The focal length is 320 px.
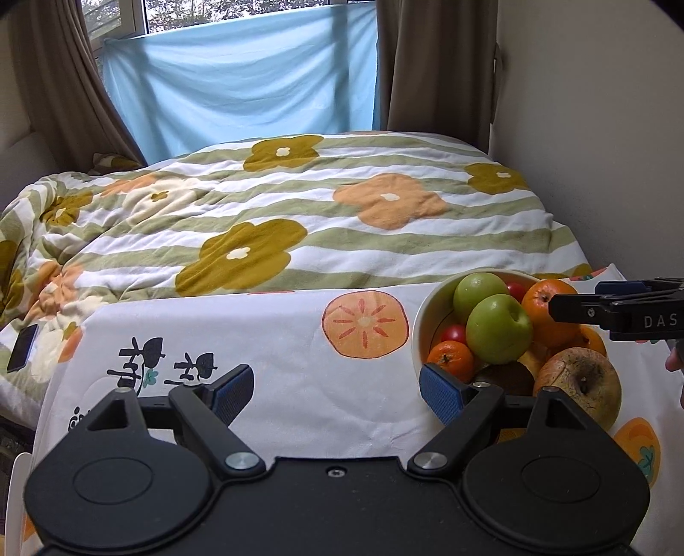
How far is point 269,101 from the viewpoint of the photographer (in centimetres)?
124.7

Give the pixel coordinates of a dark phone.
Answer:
(24, 347)

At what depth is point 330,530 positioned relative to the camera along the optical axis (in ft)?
0.144

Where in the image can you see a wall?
[599, 128]

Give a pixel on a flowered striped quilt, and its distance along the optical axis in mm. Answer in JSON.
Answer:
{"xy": [325, 214], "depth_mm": 748}

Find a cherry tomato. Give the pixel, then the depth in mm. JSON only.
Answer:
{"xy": [454, 332], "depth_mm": 258}

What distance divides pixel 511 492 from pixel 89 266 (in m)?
0.987

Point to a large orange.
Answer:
[543, 308]

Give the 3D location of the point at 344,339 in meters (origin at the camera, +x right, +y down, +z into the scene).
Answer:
(0.007, 0.039, 0.292)

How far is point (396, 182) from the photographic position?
0.856m

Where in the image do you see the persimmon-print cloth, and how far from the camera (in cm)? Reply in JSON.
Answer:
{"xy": [265, 342], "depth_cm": 29.3}

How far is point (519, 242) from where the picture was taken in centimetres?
66.0

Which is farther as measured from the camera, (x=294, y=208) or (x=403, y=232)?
(x=294, y=208)

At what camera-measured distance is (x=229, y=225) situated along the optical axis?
0.762 meters

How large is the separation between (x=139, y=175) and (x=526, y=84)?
4.998 feet

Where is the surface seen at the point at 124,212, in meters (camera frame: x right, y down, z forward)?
(-0.678, -0.269, 0.831)

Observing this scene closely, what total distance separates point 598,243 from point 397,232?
0.664 metres

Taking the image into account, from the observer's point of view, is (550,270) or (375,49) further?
(375,49)

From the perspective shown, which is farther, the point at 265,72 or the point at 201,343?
the point at 265,72

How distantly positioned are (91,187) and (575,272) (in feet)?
5.210

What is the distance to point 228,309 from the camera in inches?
12.76

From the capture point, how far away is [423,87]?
3.634ft

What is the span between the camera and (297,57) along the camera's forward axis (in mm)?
1119
